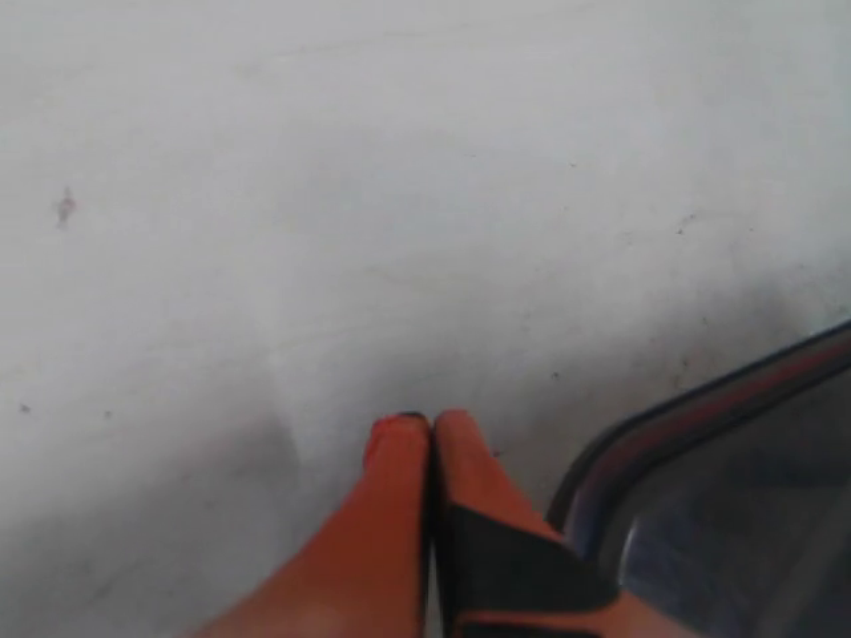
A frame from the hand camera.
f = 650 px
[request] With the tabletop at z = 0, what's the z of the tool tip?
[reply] I'd estimate 0.041 m.
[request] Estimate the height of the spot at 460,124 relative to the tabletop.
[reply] It's 0.000 m up.
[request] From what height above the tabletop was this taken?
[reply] The camera is at 0.143 m.
